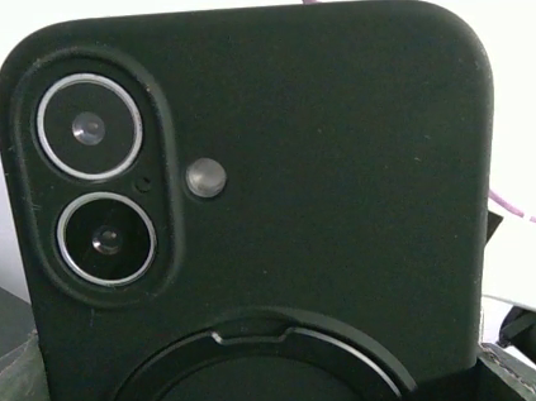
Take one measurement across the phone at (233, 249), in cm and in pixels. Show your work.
True size: about 7.9 cm
Edge pixels: (20, 249), (482, 249)
Size in the image = 482 - 20 = 462 px
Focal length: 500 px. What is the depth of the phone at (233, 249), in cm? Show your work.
Depth = focal length * true size / size in the image = 500 * 7.9 / 462 = 8.5 cm
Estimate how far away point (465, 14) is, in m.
0.601
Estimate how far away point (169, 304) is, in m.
0.087
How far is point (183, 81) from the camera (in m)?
0.078
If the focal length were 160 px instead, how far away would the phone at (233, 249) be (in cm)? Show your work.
Depth = focal length * true size / size in the image = 160 * 7.9 / 462 = 2.7 cm
